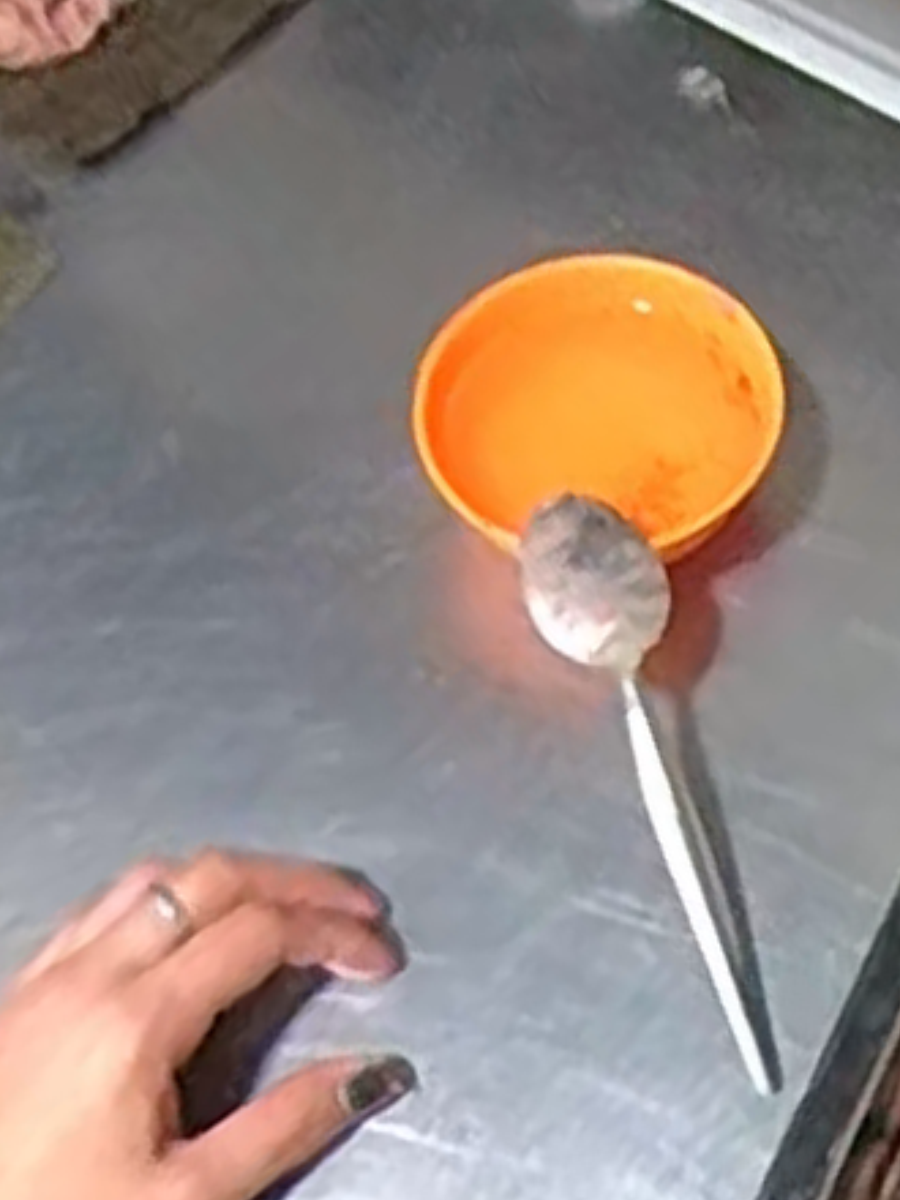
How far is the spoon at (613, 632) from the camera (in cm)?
50.8
